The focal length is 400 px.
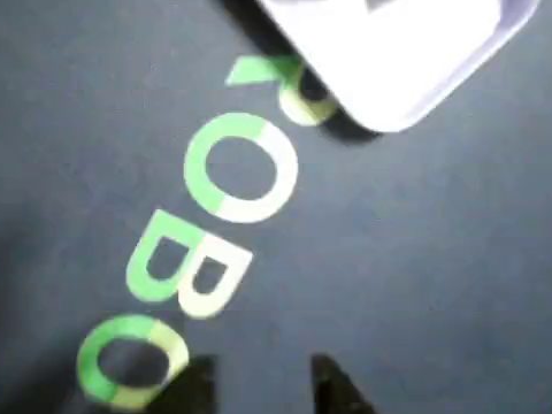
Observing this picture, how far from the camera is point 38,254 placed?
5.42 inches

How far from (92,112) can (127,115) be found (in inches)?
0.43

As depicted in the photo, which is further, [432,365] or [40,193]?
[432,365]

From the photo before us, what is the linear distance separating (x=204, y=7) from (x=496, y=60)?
0.113 m

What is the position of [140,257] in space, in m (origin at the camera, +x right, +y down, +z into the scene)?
(-0.049, 0.018, 0.144)

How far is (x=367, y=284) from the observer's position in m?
0.170

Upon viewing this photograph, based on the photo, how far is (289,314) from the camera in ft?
0.539

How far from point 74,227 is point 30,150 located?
1.15 inches

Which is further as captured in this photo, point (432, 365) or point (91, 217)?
point (432, 365)

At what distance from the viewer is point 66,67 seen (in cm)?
12.6

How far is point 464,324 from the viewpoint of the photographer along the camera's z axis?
0.186 meters

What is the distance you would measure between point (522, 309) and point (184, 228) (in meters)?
0.161

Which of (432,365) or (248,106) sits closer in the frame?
(248,106)

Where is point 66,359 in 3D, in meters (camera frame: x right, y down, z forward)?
(-0.078, 0.057, 0.146)

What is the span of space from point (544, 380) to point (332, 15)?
0.668ft

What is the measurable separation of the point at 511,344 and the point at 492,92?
11.9 cm

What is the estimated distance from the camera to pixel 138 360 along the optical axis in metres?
0.152

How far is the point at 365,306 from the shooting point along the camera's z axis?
6.78 inches

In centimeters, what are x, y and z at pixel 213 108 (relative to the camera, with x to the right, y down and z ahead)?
(-2.2, -3.5, 13.9)

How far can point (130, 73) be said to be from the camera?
131 millimetres

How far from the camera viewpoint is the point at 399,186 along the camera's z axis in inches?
6.39
